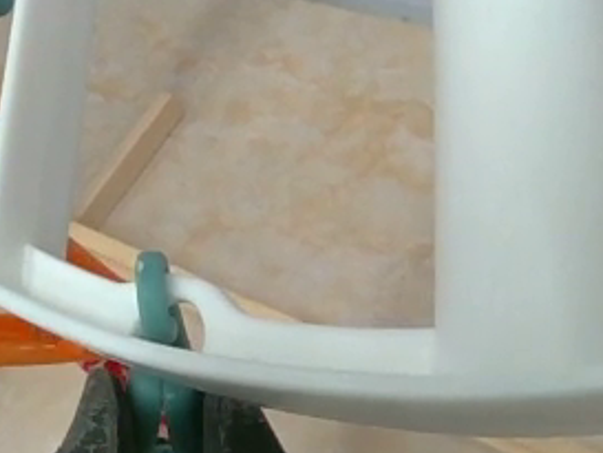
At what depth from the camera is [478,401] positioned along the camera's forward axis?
0.377 ft

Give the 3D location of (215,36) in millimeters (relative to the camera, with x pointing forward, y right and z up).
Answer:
(758, -70, 150)

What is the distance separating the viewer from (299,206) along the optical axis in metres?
0.642

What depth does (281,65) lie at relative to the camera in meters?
0.724

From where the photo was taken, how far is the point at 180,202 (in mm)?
669

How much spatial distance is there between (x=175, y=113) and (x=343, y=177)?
0.489 ft

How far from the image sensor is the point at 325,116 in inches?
26.91

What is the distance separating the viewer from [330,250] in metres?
0.616

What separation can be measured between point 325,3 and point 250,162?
15.9 cm

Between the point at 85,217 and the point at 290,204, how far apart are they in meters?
0.146

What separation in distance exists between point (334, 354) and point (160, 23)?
69.8 centimetres

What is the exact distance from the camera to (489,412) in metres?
0.117

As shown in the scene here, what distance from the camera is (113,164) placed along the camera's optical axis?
67.8 cm

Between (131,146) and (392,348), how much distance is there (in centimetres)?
58.3

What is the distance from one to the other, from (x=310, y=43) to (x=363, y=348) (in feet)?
2.048

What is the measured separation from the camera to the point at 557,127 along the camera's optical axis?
0.401 ft

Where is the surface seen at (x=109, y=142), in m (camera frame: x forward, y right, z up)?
(0.720, -0.148, 0.064)

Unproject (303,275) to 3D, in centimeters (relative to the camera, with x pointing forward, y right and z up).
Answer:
(61.0, 0.0, -3.1)
